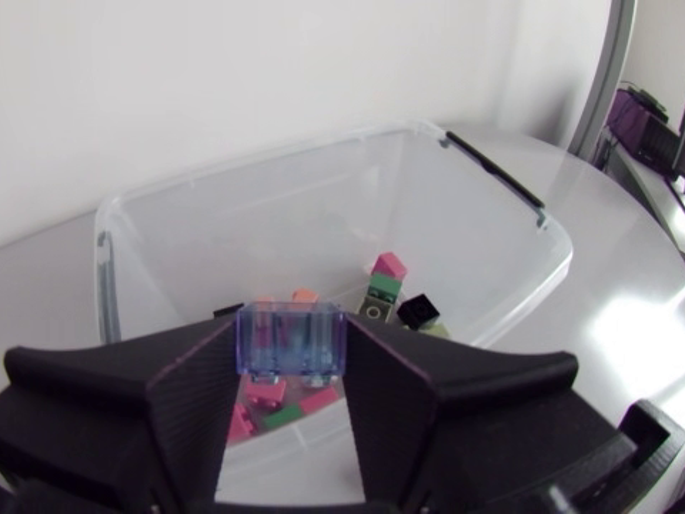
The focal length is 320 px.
When you look at this photo, can you tell me which of the two, the spot at pixel (348,261) or the spot at pixel (331,204), is positioned farther away from the camera that took it?
Answer:
the spot at pixel (348,261)
How far back from the lens is the spot at pixel (464,16) (centimeters)?
Answer:
49.5 cm
Determine whether the spot at pixel (430,130) is positioned at a distance of less than 20 cm from the camera. Return a boolean.
Answer:
false
Range to the spot at pixel (194,64) (centimeters)?
Answer:
35.1 cm
